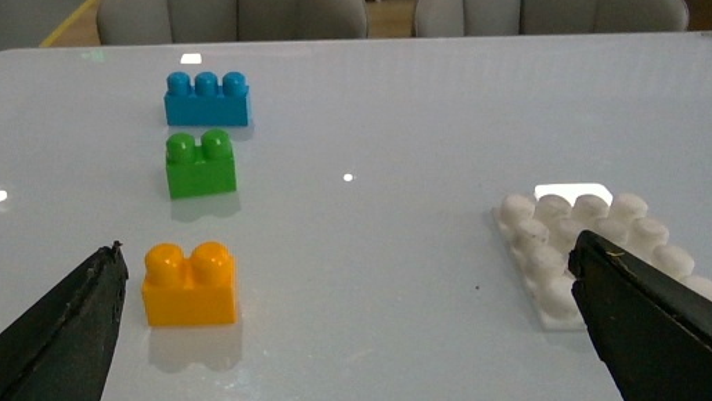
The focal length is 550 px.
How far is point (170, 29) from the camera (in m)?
1.044
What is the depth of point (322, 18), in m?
0.960
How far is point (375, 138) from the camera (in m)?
0.622
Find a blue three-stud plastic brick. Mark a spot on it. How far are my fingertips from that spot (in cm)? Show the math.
Where the fingertips would meet: at (331, 237), depth ~ 10.2 cm
Blue three-stud plastic brick: at (208, 105), depth ~ 63.2 cm
Forward = object depth - fingertip depth = 63.2 - 10.2 = 53.0 cm
Right of the fingertips ~ -9.5 cm
Down from the fingertips ~ -3.9 cm
Straight-line distance = sqrt(forward**2 + right**2 + down**2) = sqrt(53.0**2 + (-9.5)**2 + (-3.9)**2) = 54.0 cm
